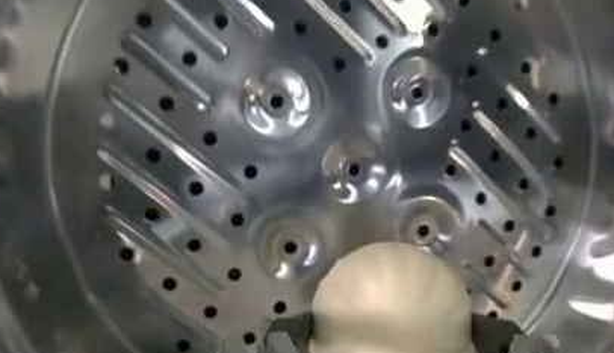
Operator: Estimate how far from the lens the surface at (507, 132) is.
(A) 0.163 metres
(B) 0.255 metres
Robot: B
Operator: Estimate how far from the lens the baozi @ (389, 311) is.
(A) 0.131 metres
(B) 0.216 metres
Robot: B
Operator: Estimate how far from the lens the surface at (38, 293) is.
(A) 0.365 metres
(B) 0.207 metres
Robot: B
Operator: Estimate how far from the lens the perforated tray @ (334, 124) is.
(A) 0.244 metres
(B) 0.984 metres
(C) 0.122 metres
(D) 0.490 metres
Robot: A
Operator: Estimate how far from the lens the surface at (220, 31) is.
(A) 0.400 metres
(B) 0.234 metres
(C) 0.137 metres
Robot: B
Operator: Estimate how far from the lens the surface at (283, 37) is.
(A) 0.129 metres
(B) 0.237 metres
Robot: B
